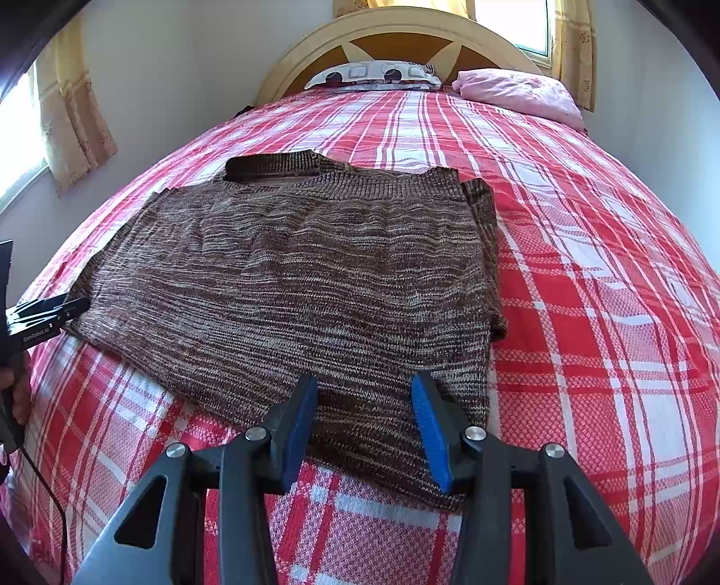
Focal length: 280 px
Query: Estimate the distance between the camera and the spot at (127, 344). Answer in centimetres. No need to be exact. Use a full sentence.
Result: The camera depth at the spot at (127, 344) is 14 centimeters.
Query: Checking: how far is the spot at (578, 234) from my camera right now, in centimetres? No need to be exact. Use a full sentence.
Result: In camera coordinates, the spot at (578, 234) has a depth of 19 centimeters.
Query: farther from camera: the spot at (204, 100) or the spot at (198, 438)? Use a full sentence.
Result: For the spot at (204, 100) versus the spot at (198, 438), the deeper object is the spot at (204, 100).
